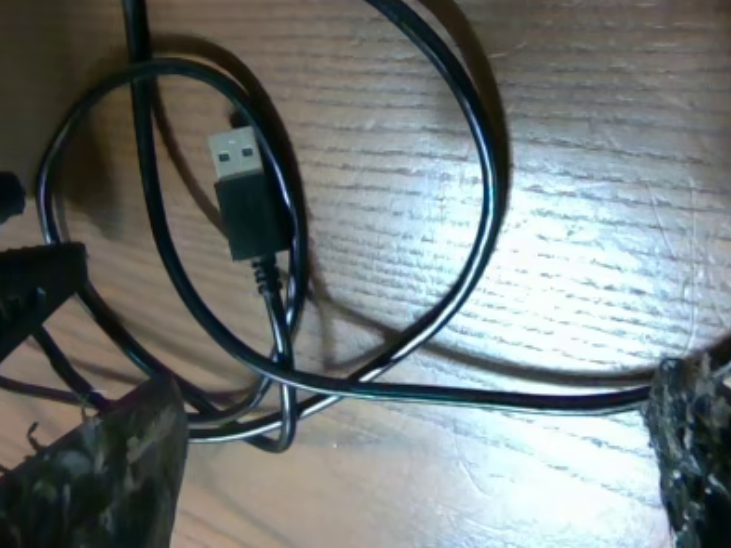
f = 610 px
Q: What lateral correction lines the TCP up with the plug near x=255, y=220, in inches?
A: Left: 1.5 in
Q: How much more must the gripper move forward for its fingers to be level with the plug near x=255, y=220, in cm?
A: 7.0 cm
